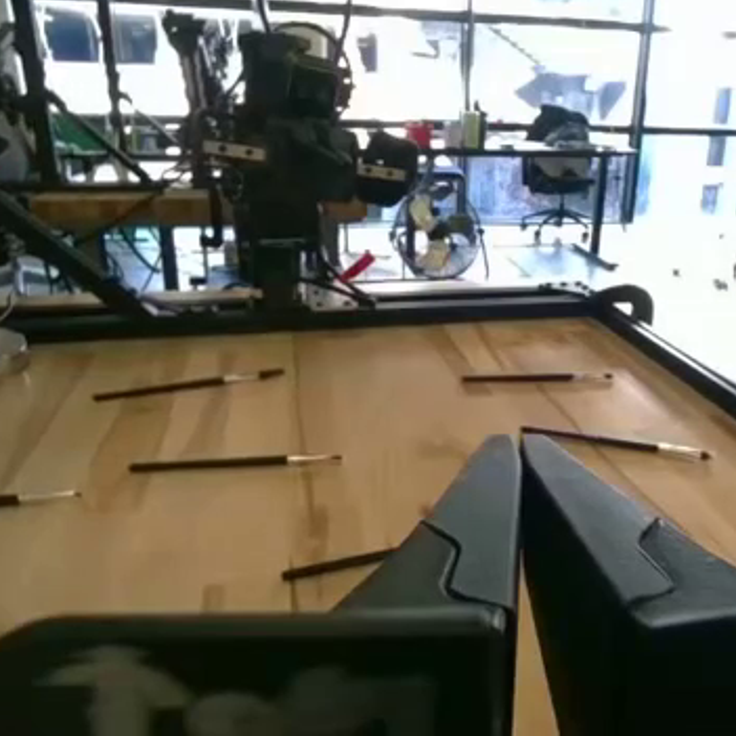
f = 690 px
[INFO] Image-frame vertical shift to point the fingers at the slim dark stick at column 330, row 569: down
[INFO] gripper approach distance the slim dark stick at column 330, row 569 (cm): 21.0
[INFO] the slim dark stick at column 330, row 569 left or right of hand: left
